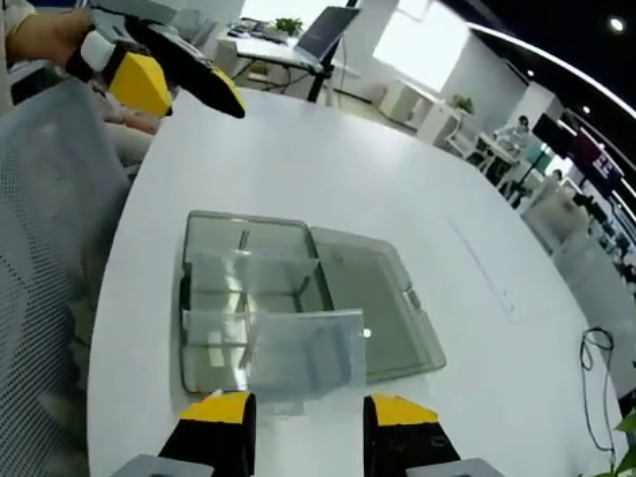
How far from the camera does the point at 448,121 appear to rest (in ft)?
10.625

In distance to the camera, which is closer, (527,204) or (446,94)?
(527,204)

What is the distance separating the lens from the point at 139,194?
0.295m

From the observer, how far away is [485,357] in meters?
0.310

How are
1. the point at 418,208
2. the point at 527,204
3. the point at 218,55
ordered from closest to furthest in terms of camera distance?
1. the point at 418,208
2. the point at 527,204
3. the point at 218,55

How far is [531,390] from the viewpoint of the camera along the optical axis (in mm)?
296

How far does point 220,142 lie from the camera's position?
44.3 centimetres

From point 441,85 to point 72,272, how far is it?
5857mm

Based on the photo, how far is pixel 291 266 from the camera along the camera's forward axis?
0.795 ft

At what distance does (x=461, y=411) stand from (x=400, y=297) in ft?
0.491

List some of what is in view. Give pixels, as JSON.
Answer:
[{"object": "clear divider", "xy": [306, 349]}]

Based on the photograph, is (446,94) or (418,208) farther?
(446,94)

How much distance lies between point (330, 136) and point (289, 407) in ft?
1.916

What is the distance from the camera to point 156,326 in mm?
198

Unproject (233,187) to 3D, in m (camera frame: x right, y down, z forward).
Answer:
(-0.111, -0.069, 0.365)

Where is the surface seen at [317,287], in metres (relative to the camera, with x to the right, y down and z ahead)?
(-0.001, 0.044, 0.250)

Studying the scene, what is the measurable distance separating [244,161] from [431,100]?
430.7cm

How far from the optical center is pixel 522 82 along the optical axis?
432.8 centimetres
